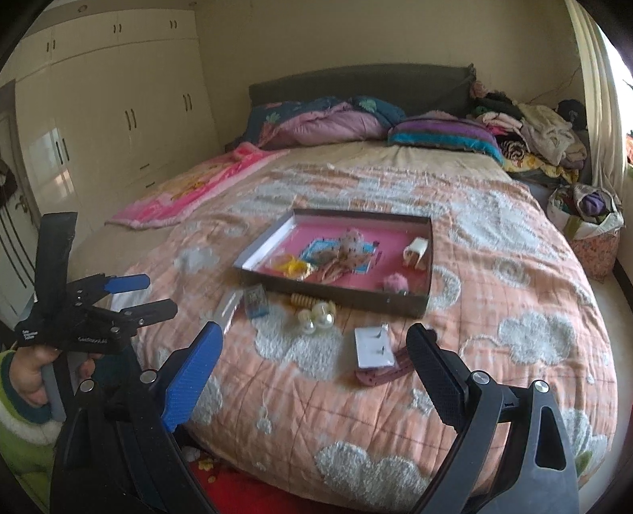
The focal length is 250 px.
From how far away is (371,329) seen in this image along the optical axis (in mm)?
293

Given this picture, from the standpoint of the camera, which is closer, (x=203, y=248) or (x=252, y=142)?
(x=203, y=248)

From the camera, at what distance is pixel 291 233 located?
52.1 centimetres

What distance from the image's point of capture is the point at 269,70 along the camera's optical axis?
79.43 inches

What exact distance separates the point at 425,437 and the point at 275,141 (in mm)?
1571

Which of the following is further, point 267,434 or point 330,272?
point 330,272

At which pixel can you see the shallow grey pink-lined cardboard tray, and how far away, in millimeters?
(411,305), 288 millimeters

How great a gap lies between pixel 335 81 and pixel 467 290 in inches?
86.53

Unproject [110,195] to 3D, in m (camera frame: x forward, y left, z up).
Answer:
(1.621, 1.889, 0.575)

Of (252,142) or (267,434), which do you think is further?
(252,142)

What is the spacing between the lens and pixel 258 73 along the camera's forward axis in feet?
6.788

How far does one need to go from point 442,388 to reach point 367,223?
1.434 ft

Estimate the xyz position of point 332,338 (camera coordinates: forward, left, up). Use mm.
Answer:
(300, -20, -103)

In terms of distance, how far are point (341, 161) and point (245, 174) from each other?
433 millimetres

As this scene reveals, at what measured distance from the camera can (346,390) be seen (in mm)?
238

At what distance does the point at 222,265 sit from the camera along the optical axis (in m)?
0.459

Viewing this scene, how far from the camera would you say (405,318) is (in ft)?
0.986

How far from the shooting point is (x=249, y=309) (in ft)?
1.087
